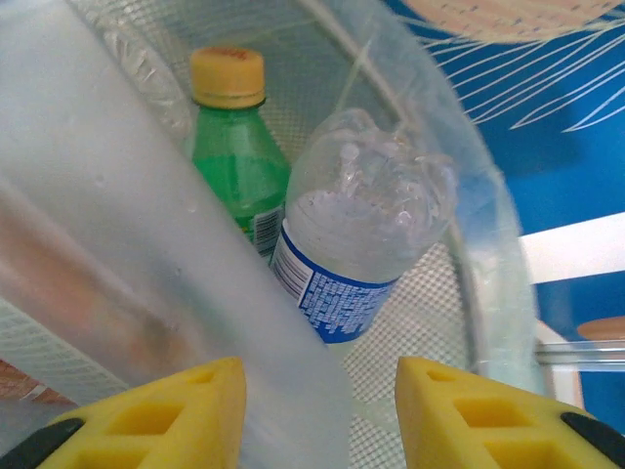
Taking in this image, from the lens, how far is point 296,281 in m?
0.165

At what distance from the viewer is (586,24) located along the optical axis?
231 mm

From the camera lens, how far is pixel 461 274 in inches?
6.64

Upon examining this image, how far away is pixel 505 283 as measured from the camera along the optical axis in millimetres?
166

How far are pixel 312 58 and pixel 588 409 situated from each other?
2.549ft

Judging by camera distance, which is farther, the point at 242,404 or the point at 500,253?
the point at 500,253

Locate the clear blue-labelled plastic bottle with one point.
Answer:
(356,249)

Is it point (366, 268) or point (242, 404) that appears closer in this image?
point (242, 404)

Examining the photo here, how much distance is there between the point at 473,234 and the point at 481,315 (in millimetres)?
35

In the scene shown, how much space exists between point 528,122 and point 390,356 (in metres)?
0.231

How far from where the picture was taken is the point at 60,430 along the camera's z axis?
6.1 cm

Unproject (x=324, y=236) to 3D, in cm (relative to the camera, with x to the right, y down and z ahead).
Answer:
(0.5, 0.1, 15.3)

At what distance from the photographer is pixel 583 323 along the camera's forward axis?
605mm

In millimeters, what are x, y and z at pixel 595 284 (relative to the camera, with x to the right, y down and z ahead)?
(367, 66, 494)

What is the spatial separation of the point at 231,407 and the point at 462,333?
119mm

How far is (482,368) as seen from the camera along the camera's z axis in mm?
161

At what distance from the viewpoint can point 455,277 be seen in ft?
0.556

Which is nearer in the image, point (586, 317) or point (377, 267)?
point (377, 267)
